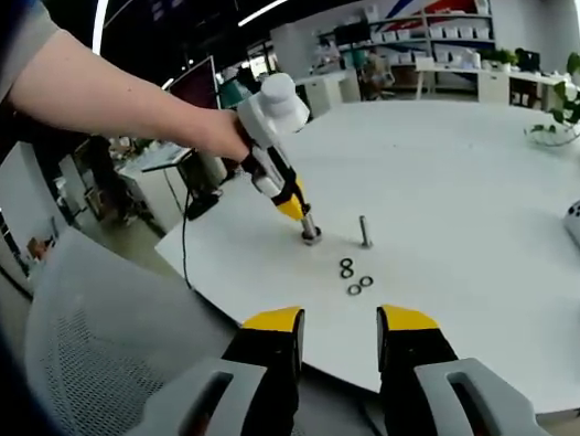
Which is more close to camera, pixel (x=390, y=112) or pixel (x=161, y=189)?
Options: pixel (x=161, y=189) | pixel (x=390, y=112)
pixel (x=390, y=112)

Range to pixel (x=373, y=383)?
Options: 62.7 centimeters | 19.3 centimeters | 34.8 centimeters | 113.1 centimeters
19.3 centimeters

What's the depth to pixel (x=460, y=386)?
Options: 4.2 centimeters | 7.0 centimeters | 2.5 centimeters | 11.8 centimeters
4.2 centimeters

camera to pixel (x=355, y=94) distance pls
Options: 372.9 centimeters | 544.5 centimeters | 794.9 centimeters
372.9 centimeters

Work out how far pixel (x=335, y=352) is from the camera's viewpoint.
Options: 24.0 centimeters | 11.3 centimeters | 51.0 centimeters
24.0 centimeters

What distance is pixel (x=484, y=286) from the camera at?
Options: 21.5 centimeters | 15.1 centimeters | 30.6 centimeters | 10.6 centimeters
21.5 centimeters

dist pixel (x=355, y=94) to pixel (x=373, y=383)?
Options: 442.4 centimeters | 203.2 centimeters
442.4 centimeters

